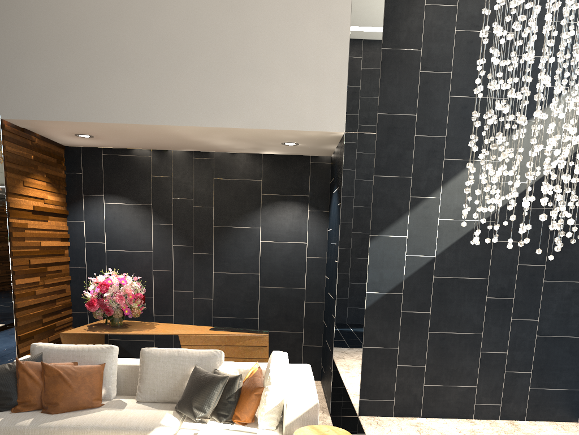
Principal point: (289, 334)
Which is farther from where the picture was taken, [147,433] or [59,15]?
[59,15]

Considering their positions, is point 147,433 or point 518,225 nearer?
point 147,433

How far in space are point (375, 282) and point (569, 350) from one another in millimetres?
2134

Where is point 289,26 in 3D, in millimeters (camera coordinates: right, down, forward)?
(3, -2783, 4415)

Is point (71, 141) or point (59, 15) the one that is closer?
point (59, 15)

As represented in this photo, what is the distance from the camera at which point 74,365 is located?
13.1ft

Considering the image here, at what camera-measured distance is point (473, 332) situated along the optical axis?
16.3 ft

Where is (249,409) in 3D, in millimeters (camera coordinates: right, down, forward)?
(-297, 546, 3585)

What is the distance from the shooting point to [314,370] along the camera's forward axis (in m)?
6.35

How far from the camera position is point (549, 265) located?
484 centimetres

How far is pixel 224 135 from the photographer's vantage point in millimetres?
4921

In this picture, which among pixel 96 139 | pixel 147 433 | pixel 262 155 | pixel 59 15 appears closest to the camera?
pixel 147 433

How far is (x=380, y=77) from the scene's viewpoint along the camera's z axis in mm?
4503

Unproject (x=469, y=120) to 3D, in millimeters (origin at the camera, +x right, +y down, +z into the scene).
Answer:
(1693, -2007, 4582)

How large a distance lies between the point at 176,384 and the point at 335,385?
5.74 ft

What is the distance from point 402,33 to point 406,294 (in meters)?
2.38

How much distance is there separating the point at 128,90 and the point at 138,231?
183 centimetres

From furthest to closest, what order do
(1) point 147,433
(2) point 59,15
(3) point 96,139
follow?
(3) point 96,139, (2) point 59,15, (1) point 147,433

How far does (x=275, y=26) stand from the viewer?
14.5ft

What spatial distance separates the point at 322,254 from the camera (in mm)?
6073

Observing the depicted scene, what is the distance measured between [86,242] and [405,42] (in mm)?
4182

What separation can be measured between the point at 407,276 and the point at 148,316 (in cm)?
327

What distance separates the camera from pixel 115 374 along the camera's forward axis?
4.10 m
